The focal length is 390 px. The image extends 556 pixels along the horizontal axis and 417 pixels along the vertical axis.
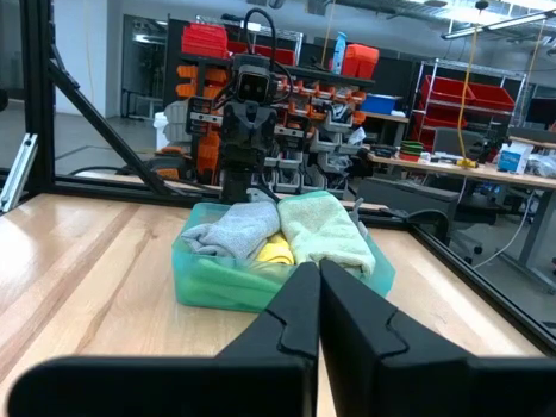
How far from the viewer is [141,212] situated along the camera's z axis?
0.69 m

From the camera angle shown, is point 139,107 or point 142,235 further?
point 139,107

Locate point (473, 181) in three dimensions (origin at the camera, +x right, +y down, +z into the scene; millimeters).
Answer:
(1420, -195, 2803)

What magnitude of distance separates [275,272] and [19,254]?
1.090 ft

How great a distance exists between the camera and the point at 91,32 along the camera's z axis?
17.133 ft

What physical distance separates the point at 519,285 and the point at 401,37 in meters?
3.91

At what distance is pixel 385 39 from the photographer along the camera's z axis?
17.683 ft

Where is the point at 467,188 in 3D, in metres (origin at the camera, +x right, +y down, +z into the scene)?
(1.397, -0.145, 2.846)

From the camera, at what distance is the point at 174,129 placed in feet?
9.17

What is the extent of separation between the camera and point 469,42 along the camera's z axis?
17.610 ft

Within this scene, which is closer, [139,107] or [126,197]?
[126,197]

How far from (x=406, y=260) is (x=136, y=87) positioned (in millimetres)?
5669

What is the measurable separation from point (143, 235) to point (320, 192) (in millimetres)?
284

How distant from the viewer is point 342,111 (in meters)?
2.41

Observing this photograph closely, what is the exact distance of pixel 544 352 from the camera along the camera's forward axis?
1.429 feet

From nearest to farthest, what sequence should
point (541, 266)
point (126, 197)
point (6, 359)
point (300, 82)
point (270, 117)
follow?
point (6, 359) < point (270, 117) < point (126, 197) < point (300, 82) < point (541, 266)

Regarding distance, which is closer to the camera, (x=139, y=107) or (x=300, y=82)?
(x=300, y=82)

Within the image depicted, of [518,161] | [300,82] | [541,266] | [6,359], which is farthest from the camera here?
[541,266]

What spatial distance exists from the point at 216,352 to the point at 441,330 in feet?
0.89

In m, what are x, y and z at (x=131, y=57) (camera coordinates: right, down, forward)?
(-2.068, -2.122, 5.409)

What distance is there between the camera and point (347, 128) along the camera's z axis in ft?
7.93

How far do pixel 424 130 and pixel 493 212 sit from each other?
6.178ft

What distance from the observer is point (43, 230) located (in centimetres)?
56.4
